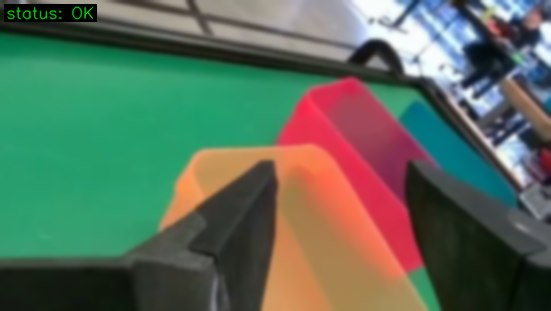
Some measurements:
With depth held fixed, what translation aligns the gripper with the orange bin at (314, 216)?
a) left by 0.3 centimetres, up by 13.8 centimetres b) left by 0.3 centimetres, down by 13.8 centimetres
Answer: b) left by 0.3 centimetres, down by 13.8 centimetres
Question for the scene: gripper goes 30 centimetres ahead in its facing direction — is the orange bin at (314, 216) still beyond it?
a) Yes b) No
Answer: b) No
